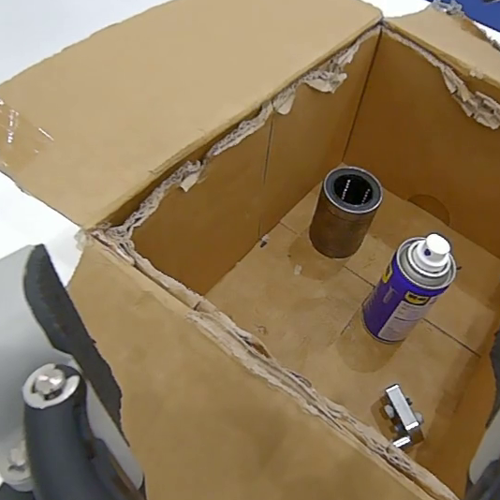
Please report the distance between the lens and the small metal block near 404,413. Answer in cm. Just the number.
32.4
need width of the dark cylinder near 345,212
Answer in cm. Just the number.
4.9
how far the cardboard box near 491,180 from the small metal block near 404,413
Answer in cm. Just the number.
22.0
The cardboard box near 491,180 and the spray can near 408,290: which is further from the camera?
cardboard box
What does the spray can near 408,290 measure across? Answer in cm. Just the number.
4.0
